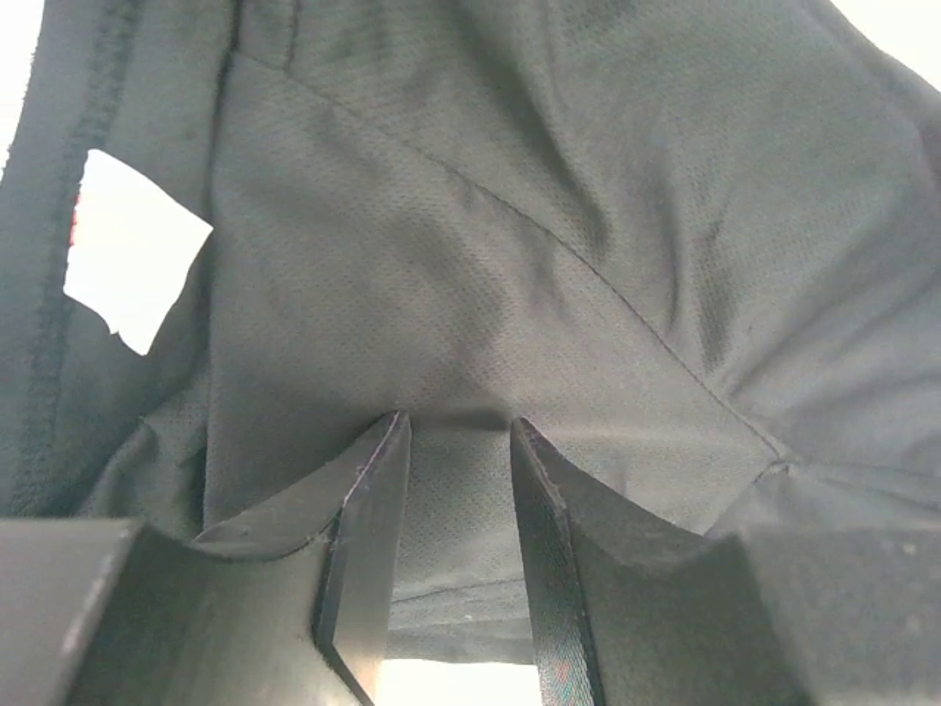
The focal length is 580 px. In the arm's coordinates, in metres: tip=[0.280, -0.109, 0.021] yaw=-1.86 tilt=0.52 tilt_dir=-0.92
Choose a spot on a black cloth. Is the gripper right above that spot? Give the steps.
Black cloth: pixel (638, 227)
Going straight down, the gripper lands at: (449, 421)
Offset right in the picture ≈ 0.047 m
Offset up in the picture ≈ 0.049 m
Picture right, in the arm's axes = (cos(yaw), sin(yaw)) = (cos(-1.86), sin(-1.86)) = (-0.285, -0.958)
Picture up, in the arm's axes = (-sin(yaw), cos(yaw)) = (0.958, -0.285)
Move = offset right * picture right + offset up * picture up = 0.047 * (-0.285, -0.958) + 0.049 * (0.958, -0.285) = (0.034, -0.059) m
Target = tip + move = (0.280, -0.109) + (0.034, -0.059) = (0.314, -0.168) m
Distance to move = sqrt(0.034^2 + (-0.059)^2) = 0.068 m
Lined up (within 0.02 m)? 0.068 >= 0.02, so no
